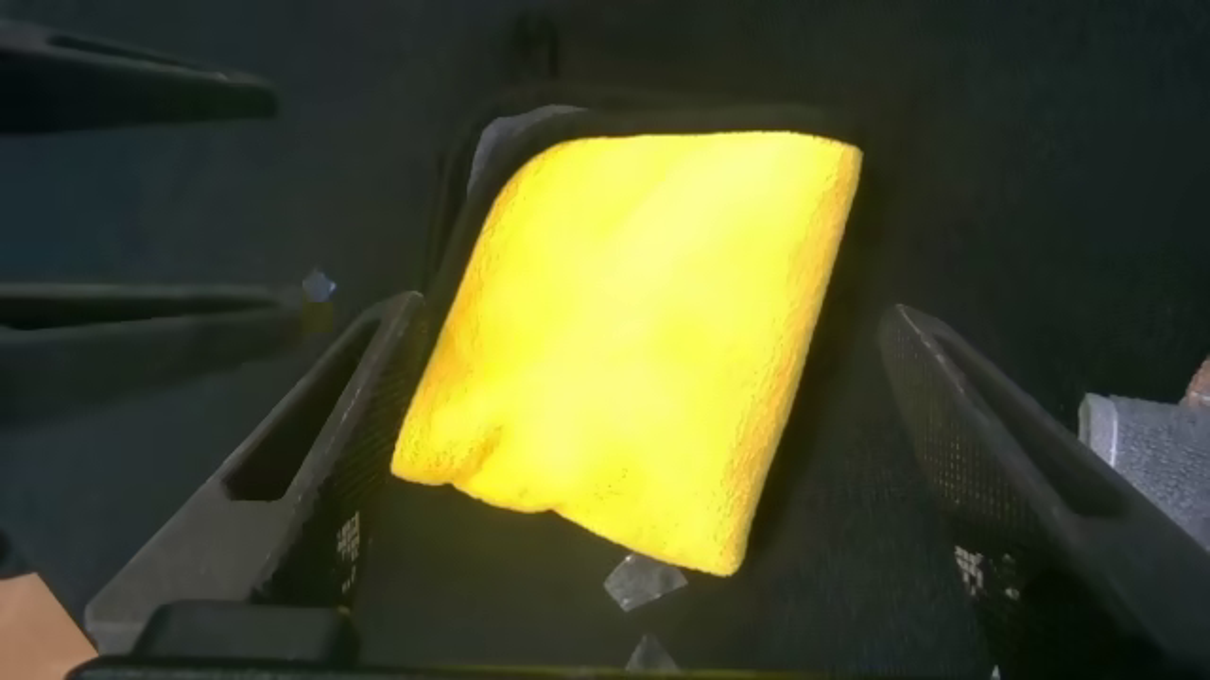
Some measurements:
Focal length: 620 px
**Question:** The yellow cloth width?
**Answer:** Around 11.1 centimetres across.

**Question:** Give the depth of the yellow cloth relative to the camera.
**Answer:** The yellow cloth sits about 19.2 centimetres away.

